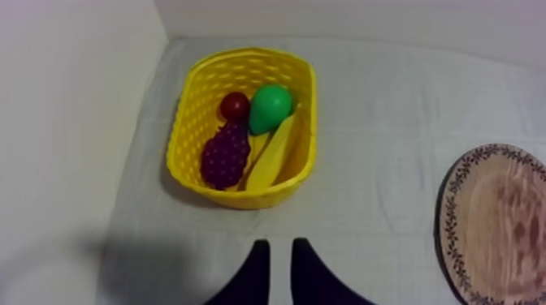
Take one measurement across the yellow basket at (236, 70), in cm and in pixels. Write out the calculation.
True size ≈ 18.9 cm
Endpoints: (178, 109), (315, 144)
Size in the image = sqrt((315 - 178)^2 + (144 - 109)^2) = 141 px
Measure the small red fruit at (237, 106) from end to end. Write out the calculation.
True size ≈ 4.6 cm
Endpoints: (220, 106), (249, 106)
Size in the image = 249 - 220 = 29 px
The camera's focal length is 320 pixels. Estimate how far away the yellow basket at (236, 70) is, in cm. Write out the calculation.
Distance from the camera = focal length * true size / size in the image = 320 * 18.9 / 141 = 42.9 cm
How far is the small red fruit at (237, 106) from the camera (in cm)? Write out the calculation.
Distance from the camera = focal length * true size / size in the image = 320 * 4.6 / 29 = 50.8 cm
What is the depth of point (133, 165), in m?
0.508
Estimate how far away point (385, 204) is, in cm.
44.7
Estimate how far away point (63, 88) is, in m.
0.345
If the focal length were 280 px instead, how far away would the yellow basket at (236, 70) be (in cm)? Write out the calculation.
Distance from the camera = focal length * true size / size in the image = 280 * 18.9 / 141 = 37.5 cm
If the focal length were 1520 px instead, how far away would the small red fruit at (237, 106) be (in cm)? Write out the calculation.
Distance from the camera = focal length * true size / size in the image = 1520 * 4.6 / 29 = 241.1 cm
